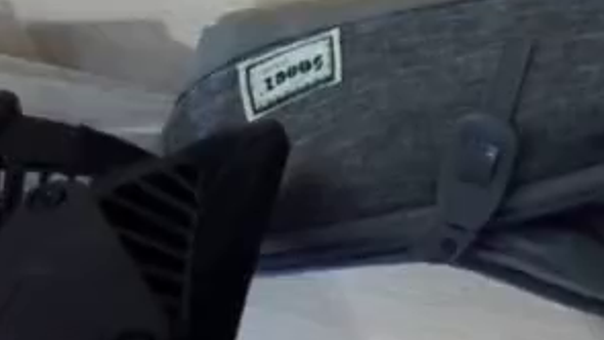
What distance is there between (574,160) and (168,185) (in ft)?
0.343

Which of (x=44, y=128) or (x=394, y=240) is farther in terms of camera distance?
(x=44, y=128)

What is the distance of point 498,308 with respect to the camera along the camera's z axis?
0.315 meters

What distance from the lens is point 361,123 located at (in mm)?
215

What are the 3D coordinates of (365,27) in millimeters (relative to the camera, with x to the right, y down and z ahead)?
(20, -45, 234)

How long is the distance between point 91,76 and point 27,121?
81 millimetres

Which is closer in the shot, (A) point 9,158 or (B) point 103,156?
(A) point 9,158

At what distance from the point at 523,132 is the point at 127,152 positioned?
123 mm

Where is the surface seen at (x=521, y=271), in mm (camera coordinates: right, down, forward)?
(60, 28, 205)

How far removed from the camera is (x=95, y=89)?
311mm

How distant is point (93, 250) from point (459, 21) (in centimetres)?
13.0

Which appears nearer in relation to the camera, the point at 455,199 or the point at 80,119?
the point at 455,199

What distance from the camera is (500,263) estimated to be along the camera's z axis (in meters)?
0.205

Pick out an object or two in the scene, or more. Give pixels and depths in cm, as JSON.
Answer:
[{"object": "bag", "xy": [564, 109], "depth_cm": 19.8}]

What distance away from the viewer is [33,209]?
14.9 cm

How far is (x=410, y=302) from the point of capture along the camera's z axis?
12.72 inches

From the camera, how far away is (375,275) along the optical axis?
32.1 cm

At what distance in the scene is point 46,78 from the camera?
1.029ft
